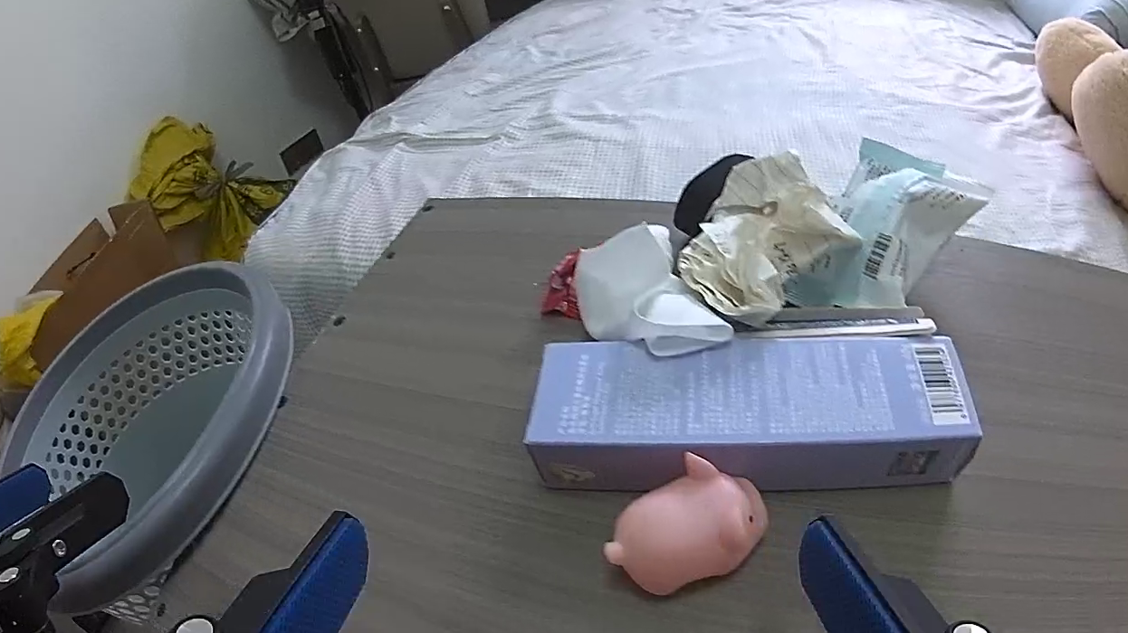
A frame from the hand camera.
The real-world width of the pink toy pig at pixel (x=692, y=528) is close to 4 cm.
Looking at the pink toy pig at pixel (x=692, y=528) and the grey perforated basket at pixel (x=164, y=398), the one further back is the grey perforated basket.
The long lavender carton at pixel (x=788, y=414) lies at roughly 16 cm from the camera.
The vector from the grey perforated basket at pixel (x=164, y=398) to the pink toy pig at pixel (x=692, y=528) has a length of 45 cm.
